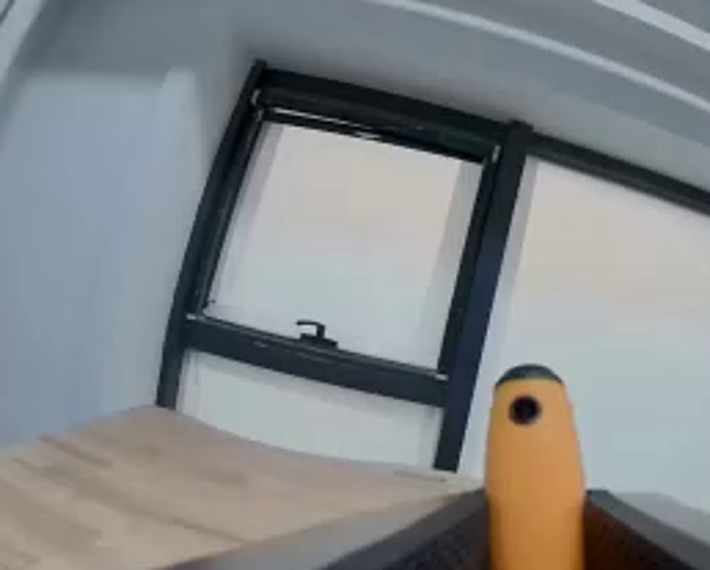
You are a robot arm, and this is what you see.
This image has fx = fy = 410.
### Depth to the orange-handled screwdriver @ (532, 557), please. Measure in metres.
0.091 m

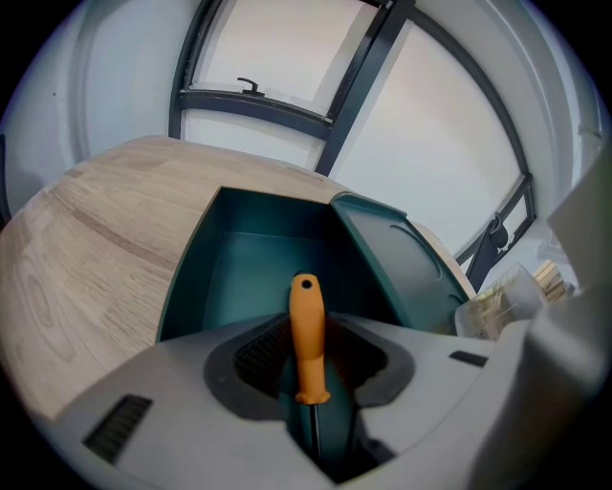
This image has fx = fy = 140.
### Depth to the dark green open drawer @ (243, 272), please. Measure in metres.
0.125 m

